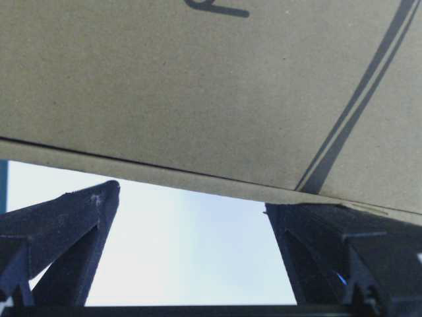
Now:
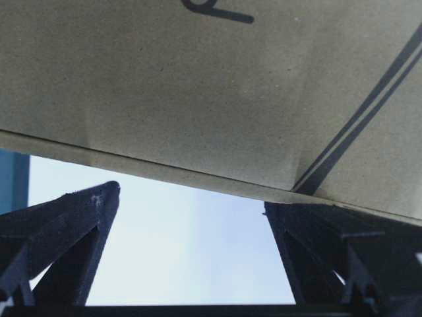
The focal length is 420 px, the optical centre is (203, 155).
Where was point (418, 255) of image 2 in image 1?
on the gripper
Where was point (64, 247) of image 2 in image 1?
on the gripper
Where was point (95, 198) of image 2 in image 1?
on the gripper
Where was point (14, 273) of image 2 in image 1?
on the gripper
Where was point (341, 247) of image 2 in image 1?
on the gripper
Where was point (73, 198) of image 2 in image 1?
on the gripper
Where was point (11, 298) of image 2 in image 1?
on the gripper
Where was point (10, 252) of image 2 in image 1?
on the gripper
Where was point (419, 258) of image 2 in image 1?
on the gripper
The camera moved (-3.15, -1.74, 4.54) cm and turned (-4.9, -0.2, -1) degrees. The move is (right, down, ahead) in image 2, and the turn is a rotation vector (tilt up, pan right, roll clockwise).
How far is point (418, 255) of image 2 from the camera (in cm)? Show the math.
In image 1: it moves with the camera, so can't triangulate
Estimated depth ≈ 8.8 cm
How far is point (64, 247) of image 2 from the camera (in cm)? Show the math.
In image 1: it moves with the camera, so can't triangulate
Estimated depth ≈ 11.2 cm
